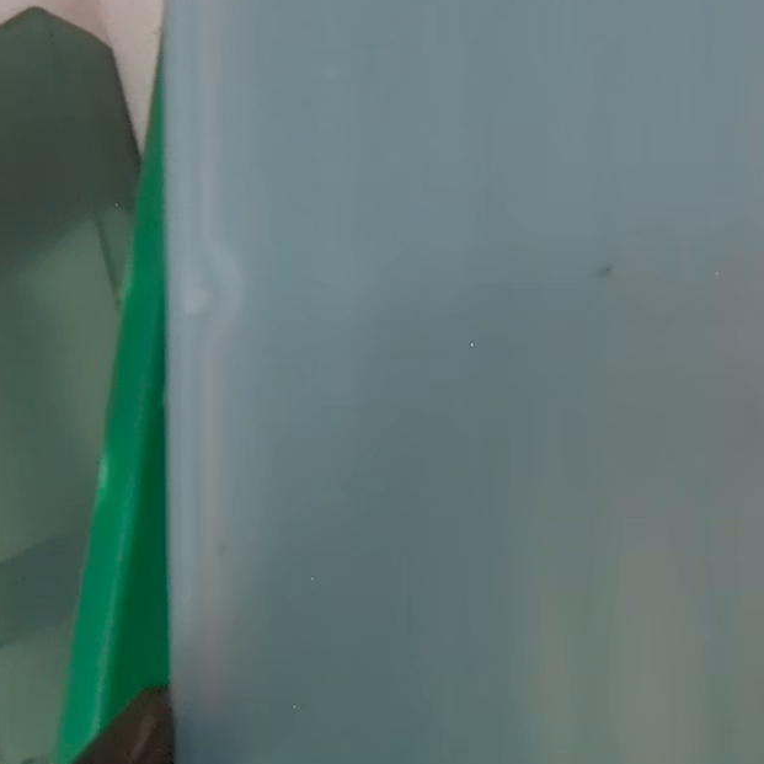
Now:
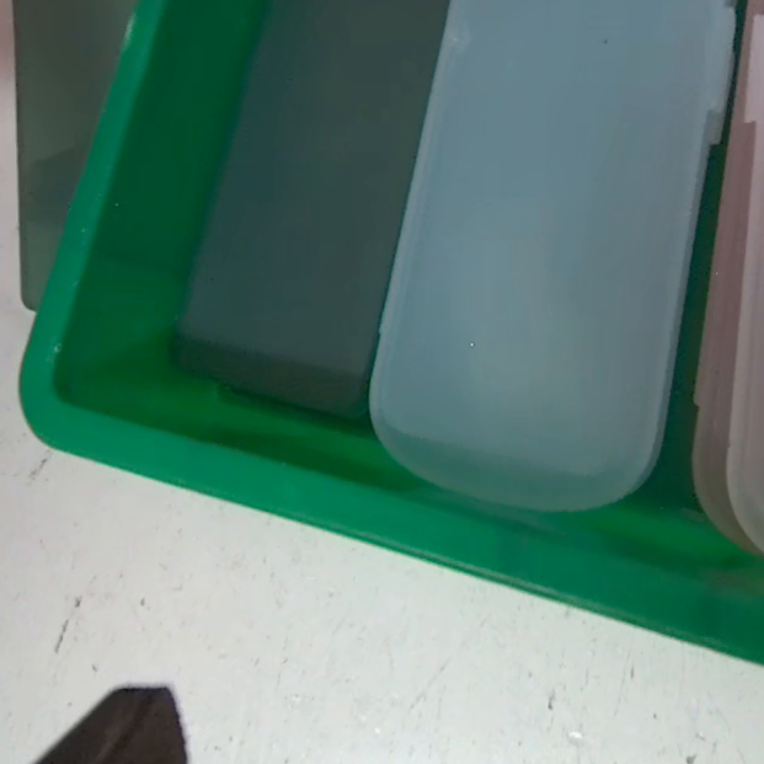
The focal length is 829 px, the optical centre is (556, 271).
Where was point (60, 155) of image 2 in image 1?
[19, 559]
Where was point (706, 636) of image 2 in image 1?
out of view
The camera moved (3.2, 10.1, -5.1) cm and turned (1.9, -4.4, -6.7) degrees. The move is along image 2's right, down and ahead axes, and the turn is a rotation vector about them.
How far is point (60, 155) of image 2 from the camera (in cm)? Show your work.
In image 1: (19, 559)
Lens distortion: small, but non-square pixels can throw off triangulation
Depth: about 28.6 cm
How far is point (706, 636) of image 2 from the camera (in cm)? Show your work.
In image 1: out of view, so can't triangulate
Depth: about 15.9 cm
